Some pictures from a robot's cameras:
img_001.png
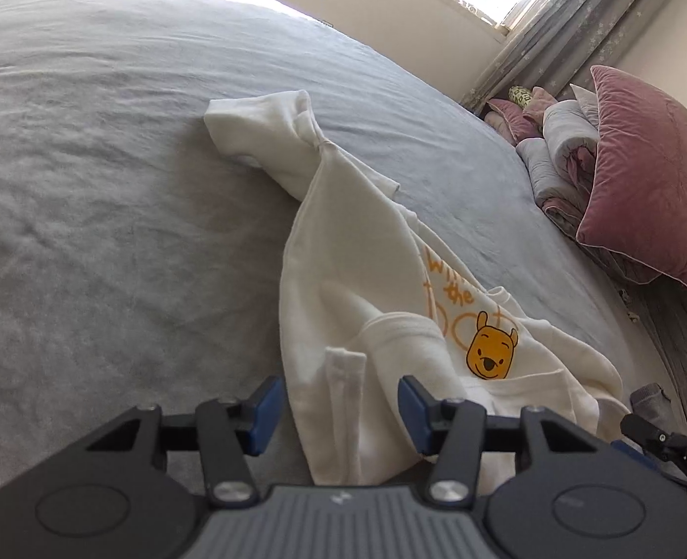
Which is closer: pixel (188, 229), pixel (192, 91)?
pixel (188, 229)
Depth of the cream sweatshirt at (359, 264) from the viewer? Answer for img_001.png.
23.1 cm
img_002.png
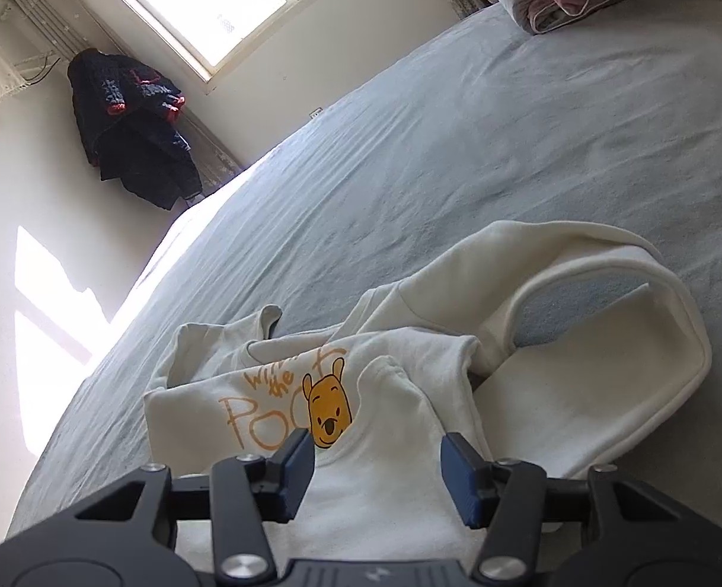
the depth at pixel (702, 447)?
13.1 cm
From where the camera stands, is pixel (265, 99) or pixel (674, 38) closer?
pixel (674, 38)
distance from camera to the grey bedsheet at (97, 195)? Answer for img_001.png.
20.7 cm
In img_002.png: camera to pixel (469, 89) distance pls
62.1 cm
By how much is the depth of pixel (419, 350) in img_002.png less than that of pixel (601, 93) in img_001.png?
55.0 cm
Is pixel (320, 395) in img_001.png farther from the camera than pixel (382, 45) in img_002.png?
nope
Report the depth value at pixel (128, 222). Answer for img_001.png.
20.9 cm
